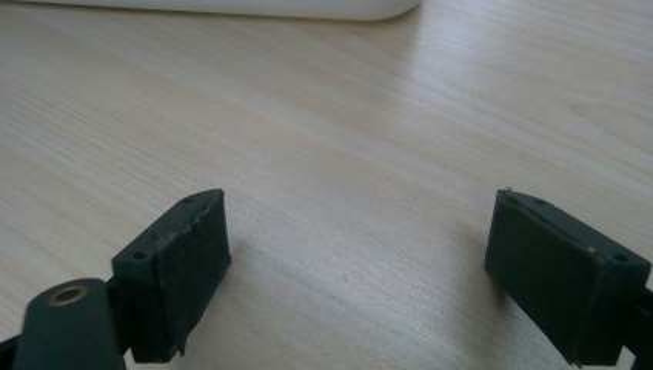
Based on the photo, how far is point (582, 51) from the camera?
158mm

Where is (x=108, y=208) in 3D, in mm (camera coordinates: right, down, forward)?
(-76, 8, 117)

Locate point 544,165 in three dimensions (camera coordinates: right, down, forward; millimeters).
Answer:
(84, -8, 127)

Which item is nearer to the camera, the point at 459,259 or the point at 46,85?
the point at 459,259

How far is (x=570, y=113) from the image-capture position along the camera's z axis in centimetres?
14.0

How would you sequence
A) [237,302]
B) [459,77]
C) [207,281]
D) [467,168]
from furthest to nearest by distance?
[459,77] → [467,168] → [237,302] → [207,281]

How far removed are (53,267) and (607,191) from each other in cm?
19.3

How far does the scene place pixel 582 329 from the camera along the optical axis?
61mm

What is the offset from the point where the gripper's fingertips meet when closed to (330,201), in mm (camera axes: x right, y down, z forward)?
(-7, -3, 7)

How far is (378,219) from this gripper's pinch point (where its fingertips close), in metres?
0.011

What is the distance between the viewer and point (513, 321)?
101mm

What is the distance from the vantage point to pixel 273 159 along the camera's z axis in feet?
0.419

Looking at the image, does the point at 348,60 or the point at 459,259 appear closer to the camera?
the point at 459,259

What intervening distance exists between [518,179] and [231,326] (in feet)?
0.367

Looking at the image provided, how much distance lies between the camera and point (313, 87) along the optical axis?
0.146 metres

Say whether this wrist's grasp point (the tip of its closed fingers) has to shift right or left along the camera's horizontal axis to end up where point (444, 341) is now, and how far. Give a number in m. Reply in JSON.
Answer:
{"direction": "right", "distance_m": 0.026}

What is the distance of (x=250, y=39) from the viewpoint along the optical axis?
16.0cm

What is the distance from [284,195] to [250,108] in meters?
0.044

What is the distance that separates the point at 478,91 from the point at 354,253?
0.092m

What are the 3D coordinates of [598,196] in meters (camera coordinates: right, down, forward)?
(0.100, 0.004, 0.121)

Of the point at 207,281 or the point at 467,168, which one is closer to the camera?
the point at 207,281

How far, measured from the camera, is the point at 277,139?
13.2cm

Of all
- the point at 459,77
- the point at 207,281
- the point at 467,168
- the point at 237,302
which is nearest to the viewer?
the point at 207,281

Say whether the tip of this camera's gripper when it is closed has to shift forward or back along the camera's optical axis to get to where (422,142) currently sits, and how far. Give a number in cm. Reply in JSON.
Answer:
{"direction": "forward", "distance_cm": 2.0}

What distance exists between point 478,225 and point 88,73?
174 millimetres

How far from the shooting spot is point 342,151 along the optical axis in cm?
13.0

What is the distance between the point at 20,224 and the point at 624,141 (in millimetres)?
227
